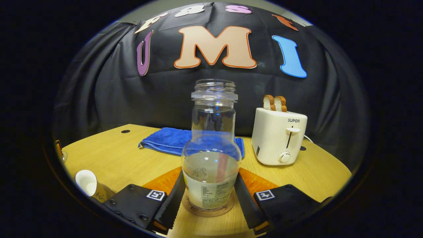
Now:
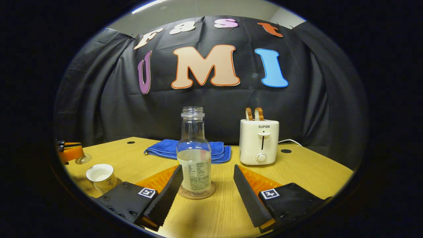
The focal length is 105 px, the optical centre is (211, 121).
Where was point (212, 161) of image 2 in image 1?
hidden
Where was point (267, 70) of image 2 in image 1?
[286, 57]
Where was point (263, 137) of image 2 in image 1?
[290, 133]
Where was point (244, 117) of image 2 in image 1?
[261, 106]
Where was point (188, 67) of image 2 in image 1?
[196, 45]
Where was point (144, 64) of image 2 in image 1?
[143, 44]
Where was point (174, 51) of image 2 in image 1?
[180, 30]
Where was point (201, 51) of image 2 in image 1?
[211, 31]
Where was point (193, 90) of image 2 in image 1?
[200, 71]
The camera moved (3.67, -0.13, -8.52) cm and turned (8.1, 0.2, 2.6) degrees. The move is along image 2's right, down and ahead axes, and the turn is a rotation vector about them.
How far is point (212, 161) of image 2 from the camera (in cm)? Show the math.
Same point in image 1: hidden, so can't triangulate
Depth ≈ 34.0 cm
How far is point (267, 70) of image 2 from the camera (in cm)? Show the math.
Same point in image 1: (286, 57)
Lens distortion: too large to triangulate
Depth ≈ 44.5 cm
